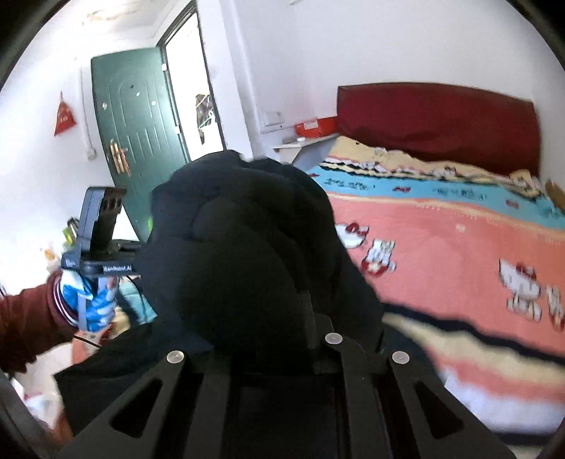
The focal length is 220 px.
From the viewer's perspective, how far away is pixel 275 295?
0.081 m

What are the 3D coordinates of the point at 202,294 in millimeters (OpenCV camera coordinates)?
(-32, 20, 77)

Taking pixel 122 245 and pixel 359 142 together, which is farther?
pixel 359 142

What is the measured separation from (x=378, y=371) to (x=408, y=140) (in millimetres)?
1421

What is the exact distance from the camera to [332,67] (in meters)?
1.234

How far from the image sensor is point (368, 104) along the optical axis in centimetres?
116.0

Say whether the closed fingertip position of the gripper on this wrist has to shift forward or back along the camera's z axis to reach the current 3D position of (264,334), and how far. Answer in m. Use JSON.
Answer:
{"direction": "back", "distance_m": 0.054}

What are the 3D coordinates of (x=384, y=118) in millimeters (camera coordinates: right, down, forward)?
(613, -783, 1133)

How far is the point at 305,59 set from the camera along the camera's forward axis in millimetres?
1301

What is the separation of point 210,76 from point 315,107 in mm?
862

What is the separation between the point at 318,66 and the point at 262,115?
697mm

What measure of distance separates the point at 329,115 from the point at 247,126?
2.353 feet

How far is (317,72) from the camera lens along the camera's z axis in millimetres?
1327

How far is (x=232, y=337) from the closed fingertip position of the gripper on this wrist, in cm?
5.9

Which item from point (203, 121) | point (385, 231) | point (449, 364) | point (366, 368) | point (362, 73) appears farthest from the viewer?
point (203, 121)

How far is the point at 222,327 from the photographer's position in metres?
0.075

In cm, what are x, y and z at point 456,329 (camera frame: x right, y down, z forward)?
(29.4, 15.3, 27.3)

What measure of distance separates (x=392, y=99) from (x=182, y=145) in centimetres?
182.3

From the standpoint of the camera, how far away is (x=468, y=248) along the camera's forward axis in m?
0.438

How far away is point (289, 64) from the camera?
124.9 centimetres

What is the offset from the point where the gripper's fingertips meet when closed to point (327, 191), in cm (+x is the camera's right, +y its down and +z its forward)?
(17.3, -25.4, 80.2)

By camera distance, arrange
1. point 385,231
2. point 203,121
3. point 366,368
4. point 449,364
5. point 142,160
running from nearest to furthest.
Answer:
point 366,368
point 449,364
point 385,231
point 142,160
point 203,121

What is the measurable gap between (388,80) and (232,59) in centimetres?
101.8

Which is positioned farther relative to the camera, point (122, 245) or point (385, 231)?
point (385, 231)

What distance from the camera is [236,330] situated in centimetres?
7.5

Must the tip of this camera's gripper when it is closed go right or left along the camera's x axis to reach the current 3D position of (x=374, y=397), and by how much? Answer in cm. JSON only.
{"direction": "right", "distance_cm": 2.4}
